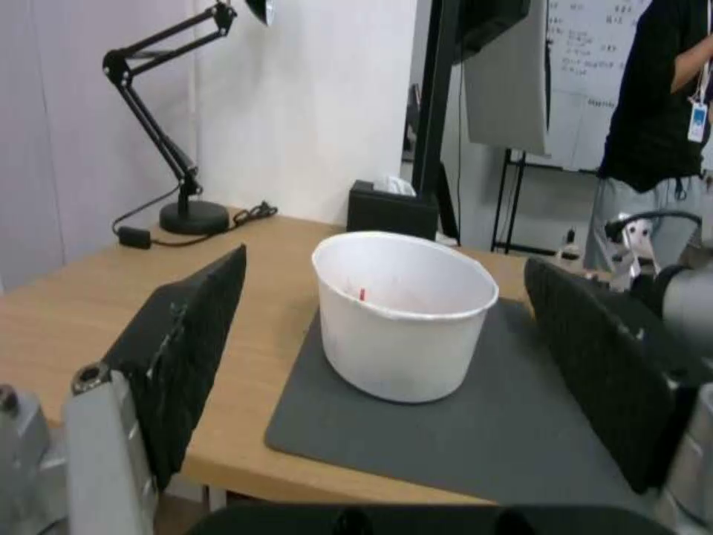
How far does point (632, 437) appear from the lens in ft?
0.281

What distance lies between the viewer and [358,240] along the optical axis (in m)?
0.544

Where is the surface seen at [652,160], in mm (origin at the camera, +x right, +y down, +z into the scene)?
(1158, -313, 1394)

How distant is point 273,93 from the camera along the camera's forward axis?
0.896m

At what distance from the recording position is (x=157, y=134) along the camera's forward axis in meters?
0.774

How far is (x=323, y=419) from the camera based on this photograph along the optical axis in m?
0.382

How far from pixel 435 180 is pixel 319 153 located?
34.0 cm

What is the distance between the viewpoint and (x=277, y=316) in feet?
1.786

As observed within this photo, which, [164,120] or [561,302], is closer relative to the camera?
[561,302]

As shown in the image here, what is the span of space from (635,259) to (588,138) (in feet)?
8.508

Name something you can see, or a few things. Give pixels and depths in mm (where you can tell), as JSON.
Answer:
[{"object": "white round bowl", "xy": [405, 314]}, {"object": "black tissue box", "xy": [391, 210], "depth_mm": 795}, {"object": "black desk lamp", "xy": [194, 217], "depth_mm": 781}]

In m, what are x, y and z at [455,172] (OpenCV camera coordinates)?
(0.773, -0.556, 2.799)

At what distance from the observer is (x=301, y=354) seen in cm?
46.9

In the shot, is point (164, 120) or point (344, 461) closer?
point (344, 461)

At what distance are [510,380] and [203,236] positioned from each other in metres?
0.624

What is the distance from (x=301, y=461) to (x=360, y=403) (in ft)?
0.289

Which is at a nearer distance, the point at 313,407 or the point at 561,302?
the point at 561,302

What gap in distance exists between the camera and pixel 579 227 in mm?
2777
